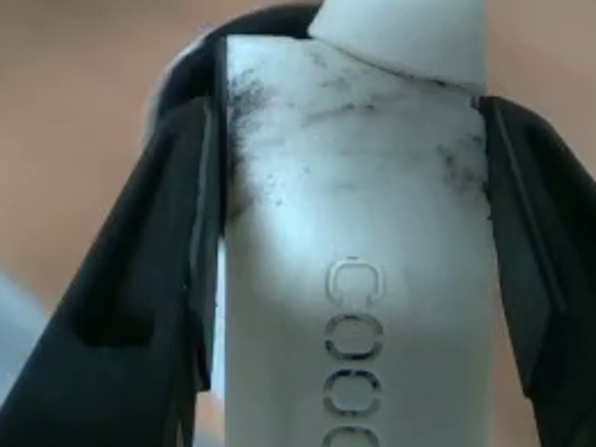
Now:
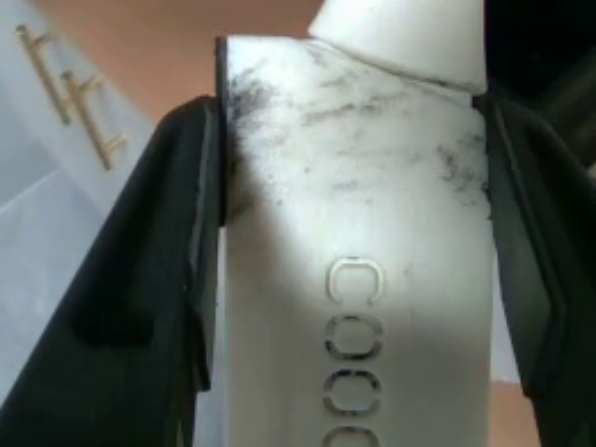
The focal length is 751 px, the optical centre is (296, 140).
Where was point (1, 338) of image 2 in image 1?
out of view
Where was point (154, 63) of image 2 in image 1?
out of view
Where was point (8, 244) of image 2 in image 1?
out of view
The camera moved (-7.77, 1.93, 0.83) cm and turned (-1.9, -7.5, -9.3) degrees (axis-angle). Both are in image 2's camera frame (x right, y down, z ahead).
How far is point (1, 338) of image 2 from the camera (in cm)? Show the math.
In image 1: out of view, so can't triangulate
Depth ≈ 127.2 cm
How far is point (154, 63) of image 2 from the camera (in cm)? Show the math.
In image 1: out of view, so can't triangulate
Depth ≈ 55.1 cm
